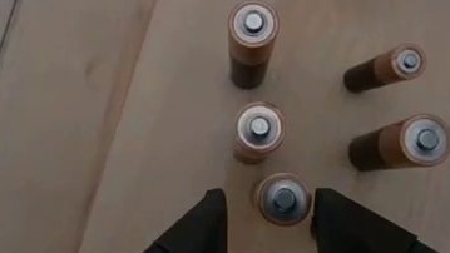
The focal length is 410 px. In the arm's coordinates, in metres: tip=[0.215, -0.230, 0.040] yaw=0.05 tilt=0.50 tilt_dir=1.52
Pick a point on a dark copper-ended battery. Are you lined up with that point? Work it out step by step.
Dark copper-ended battery: pixel (253, 24)
Where the gripper would land: (264, 209)
Offset right in the image ≈ -0.004 m
Offset up in the image ≈ 0.049 m
Image right, in the arm's axes = (cos(yaw), sin(yaw)) = (cos(0.05), sin(0.05)) = (0.999, 0.050)
Image up, in the arm's axes = (-sin(yaw), cos(yaw)) = (-0.050, 0.999)
Move = offset right × image right + offset up × image up = -0.004 × (0.999, 0.050) + 0.049 × (-0.050, 0.999) = (-0.006, 0.049) m
Goal = tip + move = (0.215, -0.230) + (-0.006, 0.049) = (0.209, -0.181) m
Length of the move = √((-0.006)² + 0.049²) = 0.049 m
Lined up (within 0.02 m)? 0.049 ≥ 0.02, so no
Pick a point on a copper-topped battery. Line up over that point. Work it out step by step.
Copper-topped battery: pixel (258, 120)
Where the gripper would land: (264, 209)
Offset right in the image ≈ -0.003 m
Offset up in the image ≈ 0.023 m
Image right, in the arm's axes = (cos(yaw), sin(yaw)) = (cos(0.05), sin(0.05)) = (0.999, 0.050)
Image up, in the arm's axes = (-sin(yaw), cos(yaw)) = (-0.050, 0.999)
Move = offset right × image right + offset up × image up = -0.003 × (0.999, 0.050) + 0.023 × (-0.050, 0.999) = (-0.004, 0.023) m
Goal = tip + move = (0.215, -0.230) + (-0.004, 0.023) = (0.211, -0.207) m
Length of the move = √((-0.004)² + 0.023²) = 0.023 m
Already lined up (within 0.02 m)? 0.023 ≥ 0.02, so no
